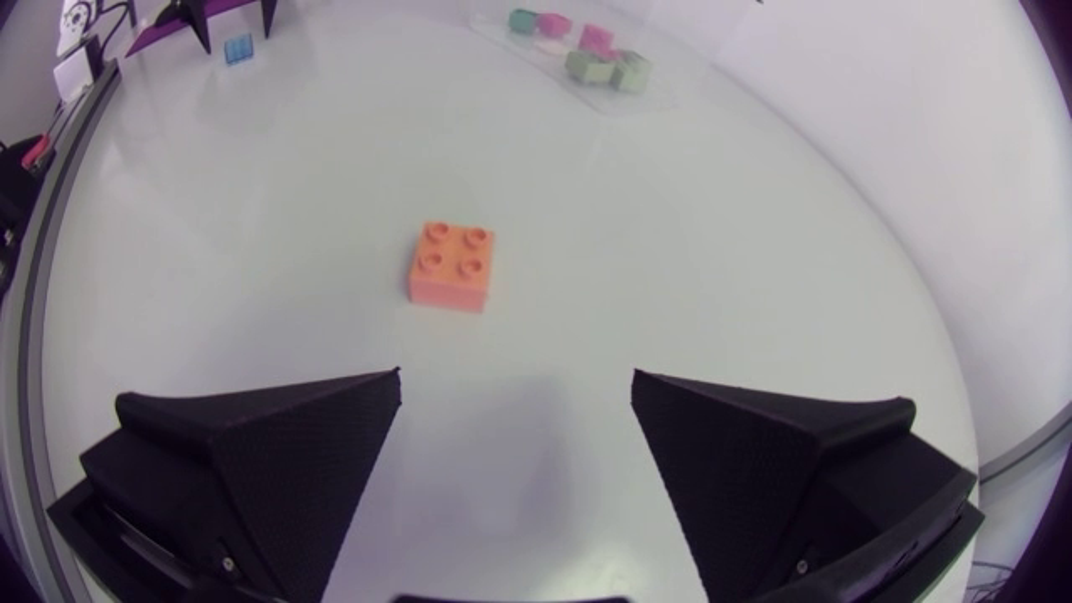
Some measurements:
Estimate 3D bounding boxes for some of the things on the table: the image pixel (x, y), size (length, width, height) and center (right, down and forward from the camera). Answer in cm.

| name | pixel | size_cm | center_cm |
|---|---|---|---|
| orange toy brick | [451, 267] | [3.2, 3.0, 2.3] | [-3.5, -1.3, 15.7] |

